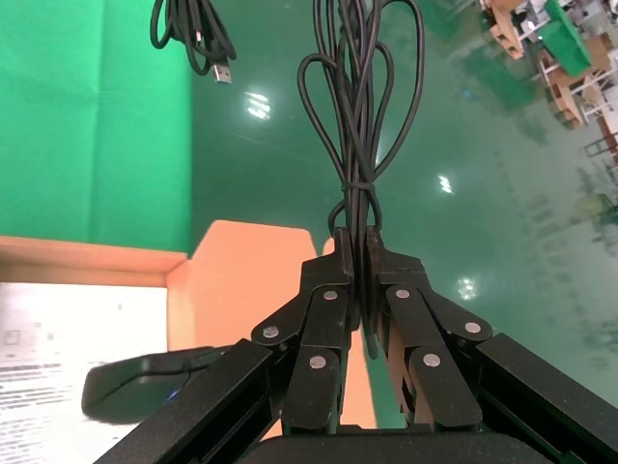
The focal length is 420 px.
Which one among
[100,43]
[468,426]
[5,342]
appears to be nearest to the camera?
[468,426]

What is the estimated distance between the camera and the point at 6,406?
34.2 cm

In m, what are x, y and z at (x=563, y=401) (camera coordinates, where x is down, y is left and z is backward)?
(0.032, -0.047, -0.075)

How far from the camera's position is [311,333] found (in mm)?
99

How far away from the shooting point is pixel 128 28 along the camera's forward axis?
552 millimetres

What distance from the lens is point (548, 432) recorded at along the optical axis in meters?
0.078

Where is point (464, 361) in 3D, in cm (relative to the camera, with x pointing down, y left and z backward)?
(3.0, -3.6, -9.6)

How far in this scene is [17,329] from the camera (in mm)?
364

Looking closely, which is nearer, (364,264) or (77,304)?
(364,264)

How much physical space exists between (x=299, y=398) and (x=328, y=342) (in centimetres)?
1.8

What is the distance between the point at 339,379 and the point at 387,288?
0.039 meters

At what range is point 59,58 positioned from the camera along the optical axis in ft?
1.562

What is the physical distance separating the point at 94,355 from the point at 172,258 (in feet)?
0.370

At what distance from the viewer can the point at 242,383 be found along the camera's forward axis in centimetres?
8.6

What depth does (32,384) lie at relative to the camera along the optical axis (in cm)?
35.8

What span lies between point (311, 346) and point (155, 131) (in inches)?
19.52

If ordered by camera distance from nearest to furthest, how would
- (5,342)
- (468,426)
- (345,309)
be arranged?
(468,426) → (345,309) → (5,342)

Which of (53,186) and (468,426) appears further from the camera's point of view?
(53,186)

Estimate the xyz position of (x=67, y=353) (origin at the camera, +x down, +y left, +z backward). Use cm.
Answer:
(10.8, 21.4, -38.1)

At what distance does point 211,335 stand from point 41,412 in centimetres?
15.4

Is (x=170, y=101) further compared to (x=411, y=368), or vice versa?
(x=170, y=101)

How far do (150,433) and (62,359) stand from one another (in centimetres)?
36.5

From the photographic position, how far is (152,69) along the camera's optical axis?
21.88 inches
